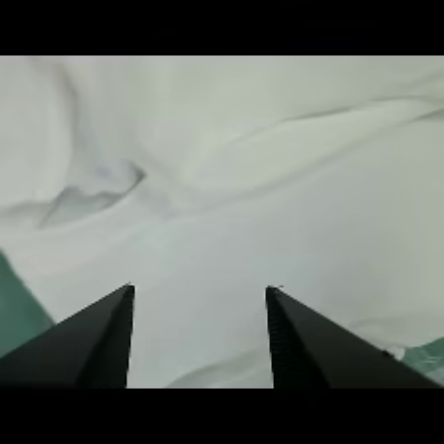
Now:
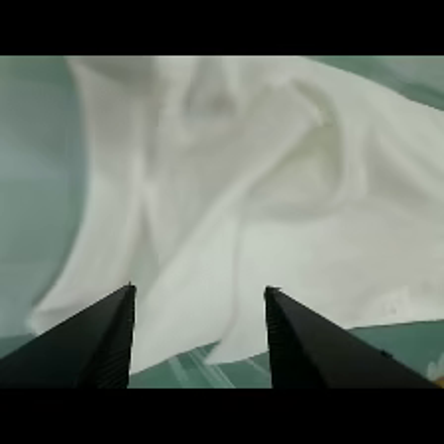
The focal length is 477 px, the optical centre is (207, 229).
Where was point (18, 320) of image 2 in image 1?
out of view
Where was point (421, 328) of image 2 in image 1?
out of view
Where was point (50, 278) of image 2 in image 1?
out of view
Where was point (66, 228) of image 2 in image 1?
out of view
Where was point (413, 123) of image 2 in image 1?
out of view
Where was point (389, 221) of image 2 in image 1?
out of view
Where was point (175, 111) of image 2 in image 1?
out of view
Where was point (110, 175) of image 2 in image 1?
out of view
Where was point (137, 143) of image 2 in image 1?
out of view
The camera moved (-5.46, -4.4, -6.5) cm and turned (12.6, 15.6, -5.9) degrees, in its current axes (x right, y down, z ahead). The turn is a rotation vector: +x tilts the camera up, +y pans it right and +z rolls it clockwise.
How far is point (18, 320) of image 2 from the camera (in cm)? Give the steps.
Match in image 1: out of view, so can't triangulate
Estimated depth: about 22.6 cm
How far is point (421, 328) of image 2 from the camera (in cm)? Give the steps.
Match in image 1: out of view, so can't triangulate
Estimated depth: about 45.6 cm
